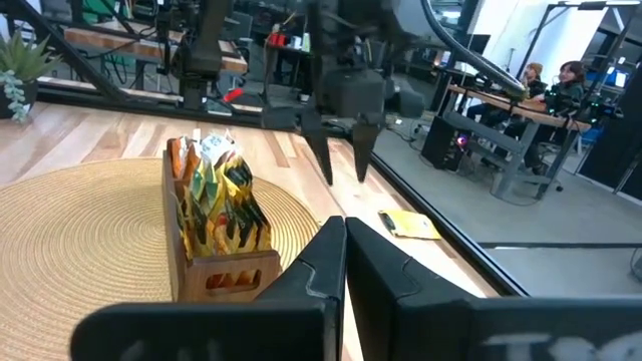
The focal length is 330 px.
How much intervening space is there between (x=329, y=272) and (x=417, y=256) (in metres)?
0.375

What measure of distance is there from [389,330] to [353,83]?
271 mm

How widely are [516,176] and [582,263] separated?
1139mm

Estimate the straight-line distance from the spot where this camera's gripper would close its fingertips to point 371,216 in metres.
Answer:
0.382

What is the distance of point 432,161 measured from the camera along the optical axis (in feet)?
11.668

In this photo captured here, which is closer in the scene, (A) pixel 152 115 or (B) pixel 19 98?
(B) pixel 19 98

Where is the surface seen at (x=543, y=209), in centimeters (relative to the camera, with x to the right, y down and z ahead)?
(217.7, 29.7, 313.2)

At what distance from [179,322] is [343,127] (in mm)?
807

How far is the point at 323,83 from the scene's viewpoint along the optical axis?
338 mm

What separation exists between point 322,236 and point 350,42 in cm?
29.9

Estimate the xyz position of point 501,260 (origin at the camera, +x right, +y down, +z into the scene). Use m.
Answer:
(1.180, 0.529, 2.095)

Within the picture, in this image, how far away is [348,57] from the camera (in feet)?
1.119

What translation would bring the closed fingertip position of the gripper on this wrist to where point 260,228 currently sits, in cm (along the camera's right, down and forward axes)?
(-5.7, 2.1, 14.8)

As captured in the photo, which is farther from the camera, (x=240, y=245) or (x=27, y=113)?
(x=27, y=113)

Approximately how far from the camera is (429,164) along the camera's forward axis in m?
3.584

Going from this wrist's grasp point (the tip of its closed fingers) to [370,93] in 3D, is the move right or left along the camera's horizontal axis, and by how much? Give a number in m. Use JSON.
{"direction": "right", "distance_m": 0.039}

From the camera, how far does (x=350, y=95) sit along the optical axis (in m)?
0.309

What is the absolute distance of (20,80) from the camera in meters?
0.492

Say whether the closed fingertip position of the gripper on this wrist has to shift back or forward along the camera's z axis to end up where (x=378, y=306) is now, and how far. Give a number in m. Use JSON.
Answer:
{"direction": "back", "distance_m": 0.039}

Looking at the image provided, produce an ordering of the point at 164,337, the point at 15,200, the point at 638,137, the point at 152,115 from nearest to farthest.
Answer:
1. the point at 164,337
2. the point at 15,200
3. the point at 152,115
4. the point at 638,137

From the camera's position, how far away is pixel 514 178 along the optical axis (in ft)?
10.775

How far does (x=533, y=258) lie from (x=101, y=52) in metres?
2.784

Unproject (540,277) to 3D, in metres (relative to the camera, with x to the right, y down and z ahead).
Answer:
(1.378, 0.615, 2.007)

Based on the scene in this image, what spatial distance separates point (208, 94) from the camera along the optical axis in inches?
29.55

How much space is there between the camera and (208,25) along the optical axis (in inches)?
23.51

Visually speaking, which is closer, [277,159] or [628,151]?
[277,159]

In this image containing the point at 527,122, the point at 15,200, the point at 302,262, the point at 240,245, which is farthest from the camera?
the point at 527,122
